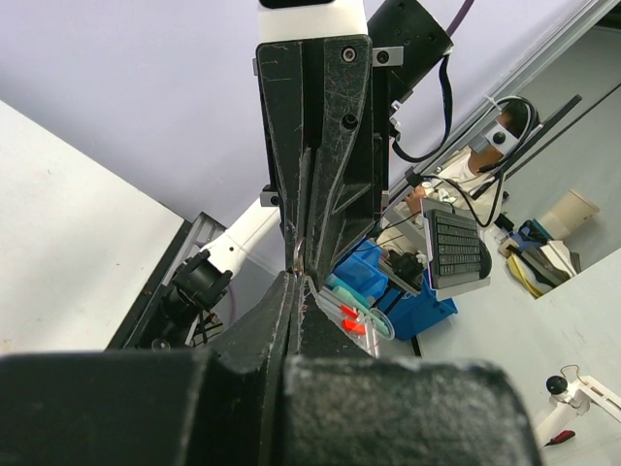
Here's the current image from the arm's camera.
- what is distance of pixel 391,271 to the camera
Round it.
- Maybe 150 centimeters.
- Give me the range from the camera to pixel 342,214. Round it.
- Estimated at 20 centimeters.
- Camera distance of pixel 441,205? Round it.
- Roughly 75 centimeters from the viewpoint.
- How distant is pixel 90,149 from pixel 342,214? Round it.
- Estimated: 82 centimeters.
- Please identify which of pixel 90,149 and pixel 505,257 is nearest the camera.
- Pixel 90,149 is closest.
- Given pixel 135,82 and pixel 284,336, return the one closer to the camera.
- Pixel 284,336 is in front.
